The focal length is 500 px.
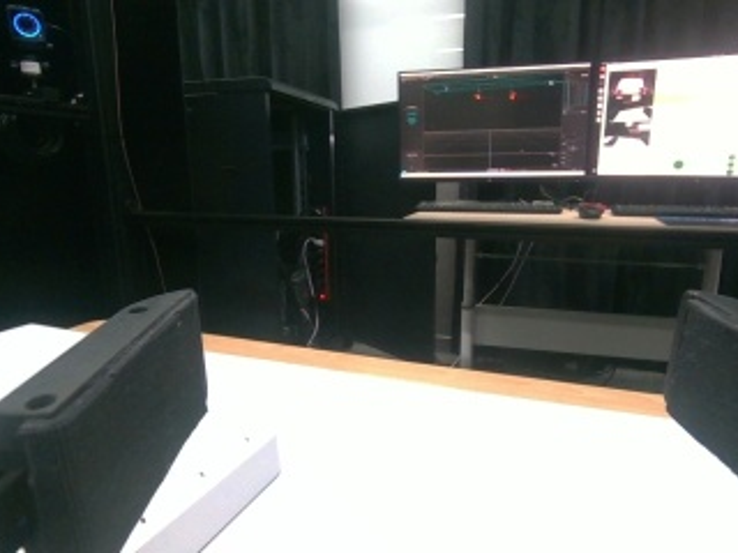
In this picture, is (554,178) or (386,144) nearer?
(554,178)

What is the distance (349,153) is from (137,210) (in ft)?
3.64

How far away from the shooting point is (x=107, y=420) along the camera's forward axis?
0.210 ft

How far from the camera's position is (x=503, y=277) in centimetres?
217.1

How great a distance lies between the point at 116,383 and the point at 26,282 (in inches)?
55.18

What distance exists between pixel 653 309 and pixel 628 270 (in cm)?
18.6

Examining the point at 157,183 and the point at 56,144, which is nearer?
the point at 56,144

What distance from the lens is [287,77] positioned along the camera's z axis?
2437mm

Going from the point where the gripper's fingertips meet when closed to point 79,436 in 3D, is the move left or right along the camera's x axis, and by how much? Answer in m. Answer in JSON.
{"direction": "left", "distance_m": 0.044}

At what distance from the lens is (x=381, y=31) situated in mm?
2322

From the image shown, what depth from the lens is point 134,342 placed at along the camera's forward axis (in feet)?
0.24

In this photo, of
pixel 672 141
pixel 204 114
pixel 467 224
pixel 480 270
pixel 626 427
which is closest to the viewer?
pixel 626 427

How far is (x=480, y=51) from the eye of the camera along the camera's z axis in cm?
204.9

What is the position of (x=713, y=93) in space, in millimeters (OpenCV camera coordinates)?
(1030, -548, 1465)

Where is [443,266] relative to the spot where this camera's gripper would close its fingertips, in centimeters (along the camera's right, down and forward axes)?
(30.4, -5.0, 197.9)

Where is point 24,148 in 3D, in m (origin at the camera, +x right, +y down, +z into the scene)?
(-0.822, -0.306, 1.202)

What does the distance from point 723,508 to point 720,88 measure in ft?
5.19

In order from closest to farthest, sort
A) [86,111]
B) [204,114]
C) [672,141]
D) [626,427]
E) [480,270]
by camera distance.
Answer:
[626,427]
[86,111]
[672,141]
[204,114]
[480,270]

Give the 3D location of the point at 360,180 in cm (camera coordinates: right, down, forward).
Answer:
(-3.5, -44.5, 233.2)

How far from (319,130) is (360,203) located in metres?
0.39

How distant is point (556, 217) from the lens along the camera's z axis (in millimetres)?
1437

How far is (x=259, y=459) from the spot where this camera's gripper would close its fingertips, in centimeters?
25.1

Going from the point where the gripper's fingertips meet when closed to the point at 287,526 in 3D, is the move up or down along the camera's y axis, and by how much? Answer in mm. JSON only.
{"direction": "down", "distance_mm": 140}

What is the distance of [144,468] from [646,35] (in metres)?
2.24

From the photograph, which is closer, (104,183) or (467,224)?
(467,224)

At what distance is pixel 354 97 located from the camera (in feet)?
7.99

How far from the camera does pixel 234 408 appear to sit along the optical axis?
1.459 feet
